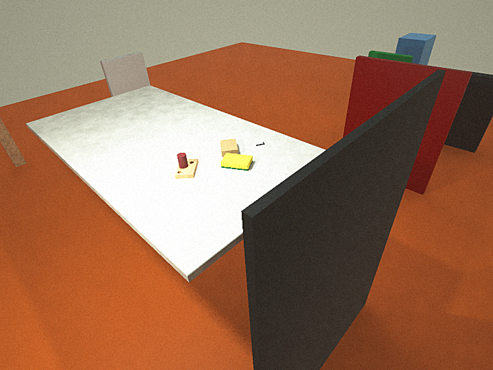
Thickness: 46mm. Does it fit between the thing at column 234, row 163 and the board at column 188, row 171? yep
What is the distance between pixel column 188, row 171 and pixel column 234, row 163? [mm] 175
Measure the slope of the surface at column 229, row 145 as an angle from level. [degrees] 0
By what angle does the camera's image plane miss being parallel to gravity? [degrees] 37
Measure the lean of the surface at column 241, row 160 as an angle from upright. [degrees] 89
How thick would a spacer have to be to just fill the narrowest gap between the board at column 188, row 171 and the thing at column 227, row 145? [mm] 97
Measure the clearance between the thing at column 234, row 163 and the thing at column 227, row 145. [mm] 12
